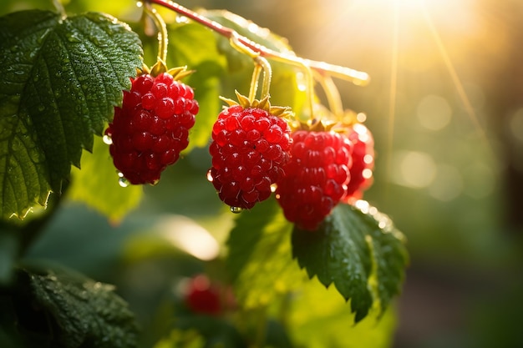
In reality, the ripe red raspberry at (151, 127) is 0.6 in wide.
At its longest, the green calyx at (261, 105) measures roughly 0.6 in.
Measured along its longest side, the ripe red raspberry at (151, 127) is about 0.8 in.
